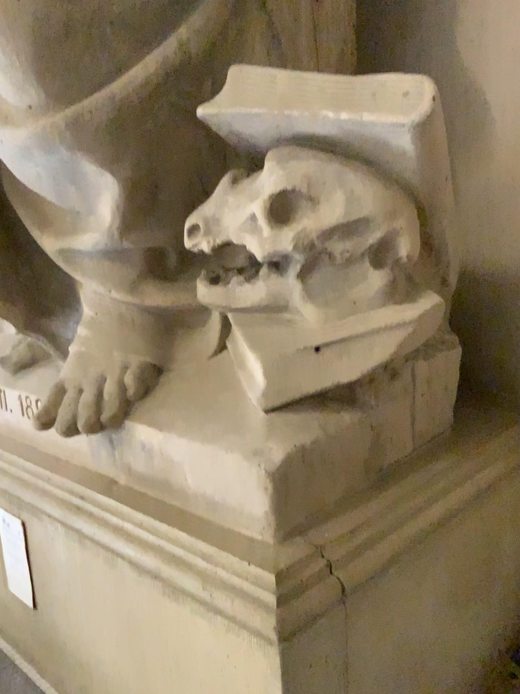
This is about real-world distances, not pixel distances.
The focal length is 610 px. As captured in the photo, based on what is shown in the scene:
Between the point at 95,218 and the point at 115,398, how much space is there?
343mm

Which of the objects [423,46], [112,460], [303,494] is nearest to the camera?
[303,494]

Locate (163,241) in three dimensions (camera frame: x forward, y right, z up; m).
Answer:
(1.22, -0.19, 0.21)

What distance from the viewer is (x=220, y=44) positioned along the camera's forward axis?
121 centimetres

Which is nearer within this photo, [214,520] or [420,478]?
[214,520]

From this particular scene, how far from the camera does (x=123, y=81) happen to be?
1.04 meters

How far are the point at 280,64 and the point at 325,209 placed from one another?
0.54m

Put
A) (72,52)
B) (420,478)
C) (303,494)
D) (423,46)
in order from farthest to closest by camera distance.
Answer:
1. (423,46)
2. (420,478)
3. (72,52)
4. (303,494)

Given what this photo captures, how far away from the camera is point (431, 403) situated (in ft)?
4.04

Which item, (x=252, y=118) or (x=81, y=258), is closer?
(x=252, y=118)

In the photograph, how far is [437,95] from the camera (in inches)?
61.2

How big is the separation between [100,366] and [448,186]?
28.8 inches

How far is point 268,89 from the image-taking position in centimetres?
97

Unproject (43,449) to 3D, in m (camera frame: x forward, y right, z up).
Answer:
(1.35, -0.48, -0.23)

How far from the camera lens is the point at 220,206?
3.50 ft

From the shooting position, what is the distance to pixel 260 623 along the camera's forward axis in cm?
80

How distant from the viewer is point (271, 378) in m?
0.96

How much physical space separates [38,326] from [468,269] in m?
1.07

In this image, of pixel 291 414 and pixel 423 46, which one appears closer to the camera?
pixel 291 414

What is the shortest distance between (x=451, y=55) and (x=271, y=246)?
0.90m

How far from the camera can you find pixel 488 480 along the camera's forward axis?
3.99 feet

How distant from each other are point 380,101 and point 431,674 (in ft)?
3.24

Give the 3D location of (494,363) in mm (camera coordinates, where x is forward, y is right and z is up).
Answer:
(1541, 592, -42)
